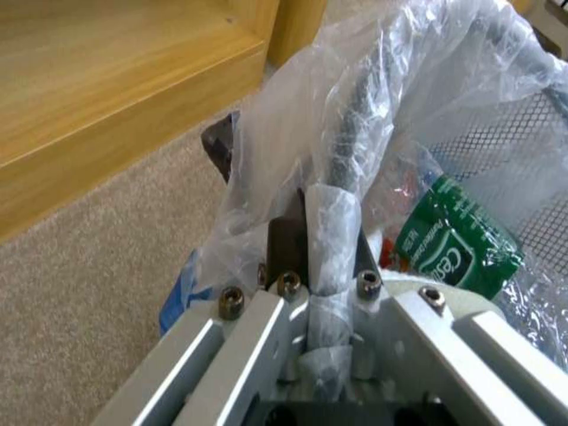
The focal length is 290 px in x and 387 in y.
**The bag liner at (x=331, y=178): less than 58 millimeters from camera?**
Nope.

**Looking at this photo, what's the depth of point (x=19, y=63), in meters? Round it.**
0.36 meters.

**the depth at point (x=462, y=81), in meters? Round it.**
0.16 meters.

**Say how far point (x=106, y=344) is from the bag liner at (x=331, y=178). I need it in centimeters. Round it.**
35 centimeters.

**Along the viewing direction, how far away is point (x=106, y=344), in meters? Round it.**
0.34 meters.

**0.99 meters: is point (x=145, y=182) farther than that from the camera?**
Nope.

